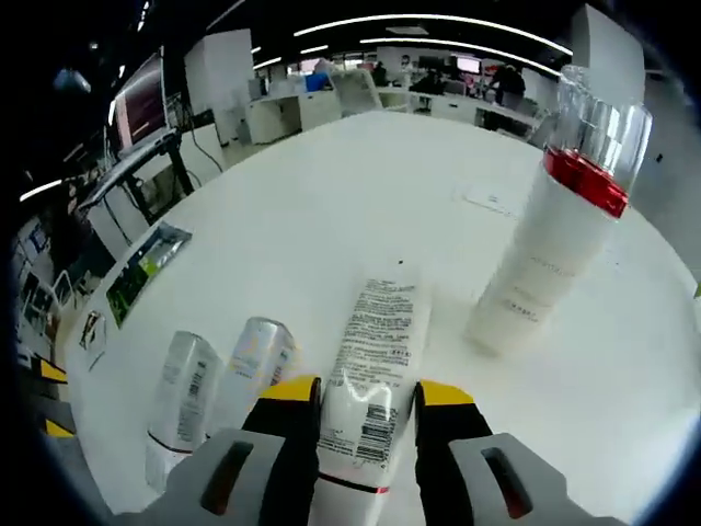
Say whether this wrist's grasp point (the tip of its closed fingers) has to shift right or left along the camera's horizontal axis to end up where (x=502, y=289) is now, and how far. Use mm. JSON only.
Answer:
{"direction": "right", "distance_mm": 60}

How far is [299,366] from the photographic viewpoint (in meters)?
0.137

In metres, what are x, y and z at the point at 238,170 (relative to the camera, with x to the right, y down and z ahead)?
(-0.247, -0.203, 0.368)

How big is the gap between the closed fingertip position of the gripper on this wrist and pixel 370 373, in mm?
27

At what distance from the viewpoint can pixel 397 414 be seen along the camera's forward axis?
3.67 inches

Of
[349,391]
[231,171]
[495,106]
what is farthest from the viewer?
[495,106]

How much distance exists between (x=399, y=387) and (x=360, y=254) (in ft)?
0.415

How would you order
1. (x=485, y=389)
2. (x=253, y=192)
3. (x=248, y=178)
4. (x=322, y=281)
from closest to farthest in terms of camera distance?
(x=485, y=389) < (x=322, y=281) < (x=253, y=192) < (x=248, y=178)

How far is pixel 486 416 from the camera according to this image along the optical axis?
0.359 ft

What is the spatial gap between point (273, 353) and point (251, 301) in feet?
0.236

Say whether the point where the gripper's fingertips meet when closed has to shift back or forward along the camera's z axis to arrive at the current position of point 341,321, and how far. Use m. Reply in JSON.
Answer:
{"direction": "forward", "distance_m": 0.032}

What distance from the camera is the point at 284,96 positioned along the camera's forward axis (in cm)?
209.2

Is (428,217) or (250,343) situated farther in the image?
(428,217)

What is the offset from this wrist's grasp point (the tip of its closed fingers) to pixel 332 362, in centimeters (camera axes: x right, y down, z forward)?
(-3.2, 0.0, 1.1)

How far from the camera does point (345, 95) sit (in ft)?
4.557

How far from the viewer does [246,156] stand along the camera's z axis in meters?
2.573

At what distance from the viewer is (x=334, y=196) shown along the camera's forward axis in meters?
0.271

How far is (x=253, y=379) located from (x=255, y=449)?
60 millimetres

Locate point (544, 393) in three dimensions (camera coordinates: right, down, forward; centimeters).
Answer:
(12.7, 8.4, 11.1)

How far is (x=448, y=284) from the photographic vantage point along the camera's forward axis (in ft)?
0.587

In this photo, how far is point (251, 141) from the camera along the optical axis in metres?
3.028

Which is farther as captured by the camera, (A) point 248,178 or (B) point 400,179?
(A) point 248,178

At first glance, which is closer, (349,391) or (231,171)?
(349,391)

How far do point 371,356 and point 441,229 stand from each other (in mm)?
164

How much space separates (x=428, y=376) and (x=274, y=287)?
135 mm

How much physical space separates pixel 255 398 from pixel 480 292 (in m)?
0.175

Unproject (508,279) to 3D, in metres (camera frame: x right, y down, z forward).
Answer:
(0.071, 0.002, 0.099)
